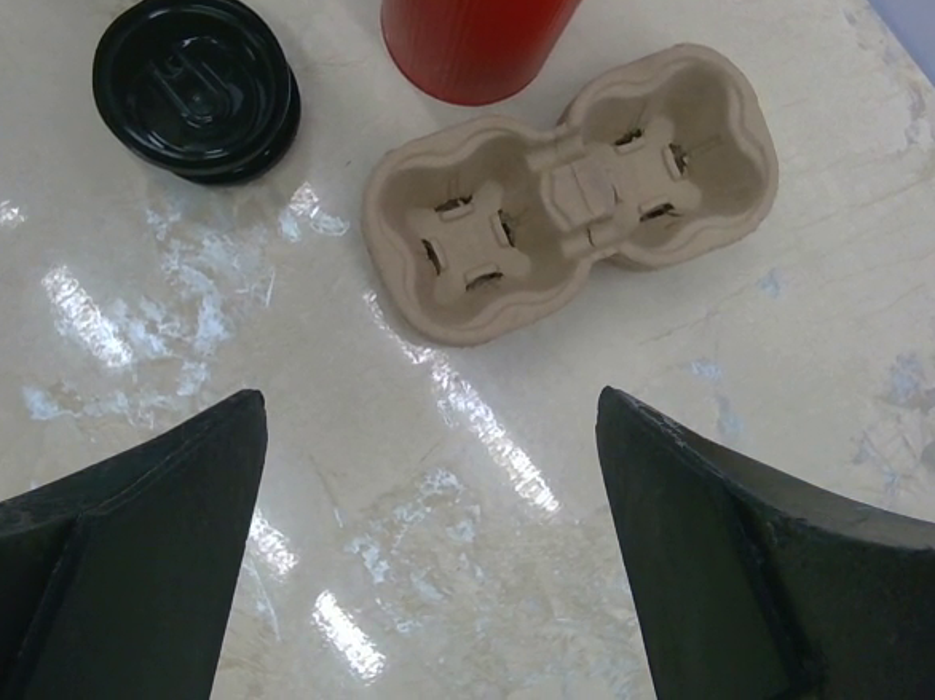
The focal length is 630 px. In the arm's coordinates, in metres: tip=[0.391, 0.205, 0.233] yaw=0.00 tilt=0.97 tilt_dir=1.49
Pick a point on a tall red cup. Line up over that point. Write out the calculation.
Tall red cup: pixel (479, 7)
Where the gripper would land: (389, 392)
Gap right in the image ≈ 0.033 m
Gap up in the image ≈ 0.170 m
Image right, in the arm's axes = (cos(yaw), sin(yaw)) = (cos(0.00), sin(0.00)) = (1.000, 0.000)
Image up, in the arm's axes = (-sin(yaw), cos(yaw)) = (0.000, 1.000)
Move = gap right × image right + gap up × image up = 0.033 × (1.000, 0.000) + 0.170 × (0.000, 1.000) = (0.033, 0.170) m
Target = tip + move = (0.391, 0.205) + (0.033, 0.170) = (0.424, 0.375) m
Length of the move = √(0.033² + 0.170²) = 0.173 m
Lined up before moving (within 0.02 m)? 0.173 ≥ 0.02, so no
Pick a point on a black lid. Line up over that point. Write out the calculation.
Black lid: pixel (192, 77)
Where the gripper would land: (389, 392)
Gap right in the image ≈ -0.104 m
Gap up in the image ≈ 0.161 m
Image right, in the arm's axes = (cos(yaw), sin(yaw)) = (cos(0.00), sin(0.00)) = (1.000, 0.000)
Image up, in the arm's axes = (-sin(yaw), cos(yaw)) = (0.000, 1.000)
Move = gap right × image right + gap up × image up = -0.104 × (1.000, 0.000) + 0.161 × (0.000, 1.000) = (-0.104, 0.161) m
Target = tip + move = (0.391, 0.205) + (-0.104, 0.161) = (0.287, 0.366) m
Length of the move = √((-0.104)² + 0.161²) = 0.192 m
Lined up before moving (within 0.02 m)? 0.192 ≥ 0.02, so no
